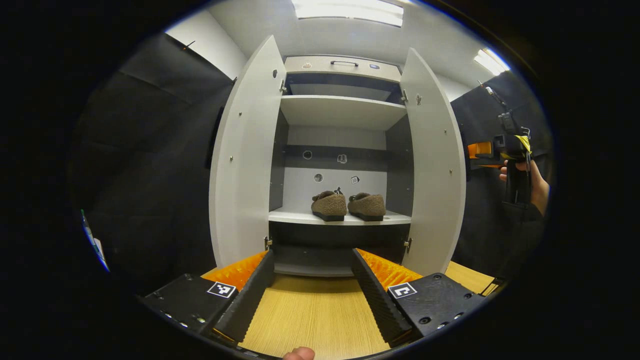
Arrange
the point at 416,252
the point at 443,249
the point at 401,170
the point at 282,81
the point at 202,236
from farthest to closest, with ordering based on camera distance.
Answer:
the point at 202,236 > the point at 401,170 > the point at 282,81 > the point at 416,252 > the point at 443,249

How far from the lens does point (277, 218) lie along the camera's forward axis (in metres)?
0.434

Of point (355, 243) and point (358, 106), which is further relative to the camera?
point (355, 243)

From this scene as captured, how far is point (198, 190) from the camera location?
0.750 m

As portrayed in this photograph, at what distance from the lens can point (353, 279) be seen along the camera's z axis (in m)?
0.518

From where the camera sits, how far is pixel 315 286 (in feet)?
1.543

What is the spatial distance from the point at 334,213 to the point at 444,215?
29.2 cm

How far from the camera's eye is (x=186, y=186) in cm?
66.5

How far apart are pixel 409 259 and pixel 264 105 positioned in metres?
0.656

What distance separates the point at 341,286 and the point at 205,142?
111.6cm

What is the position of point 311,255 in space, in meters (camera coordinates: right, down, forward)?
(-0.026, 0.310, 0.538)

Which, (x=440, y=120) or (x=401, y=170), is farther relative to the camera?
(x=401, y=170)

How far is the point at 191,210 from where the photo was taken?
698mm

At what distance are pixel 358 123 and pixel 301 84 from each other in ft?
1.098

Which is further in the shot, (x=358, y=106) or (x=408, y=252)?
(x=358, y=106)

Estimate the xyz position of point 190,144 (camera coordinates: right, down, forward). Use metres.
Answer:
(-0.728, -0.243, 0.670)

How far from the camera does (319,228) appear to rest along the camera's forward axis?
663mm

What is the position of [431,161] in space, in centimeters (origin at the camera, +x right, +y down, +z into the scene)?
(30.7, -6.5, 35.5)

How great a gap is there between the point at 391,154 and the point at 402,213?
0.318 meters

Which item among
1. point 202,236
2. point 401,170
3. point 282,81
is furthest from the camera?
point 202,236

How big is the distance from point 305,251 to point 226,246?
1.356 feet

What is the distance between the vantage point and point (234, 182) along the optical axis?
258mm

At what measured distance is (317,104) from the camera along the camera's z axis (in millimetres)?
541
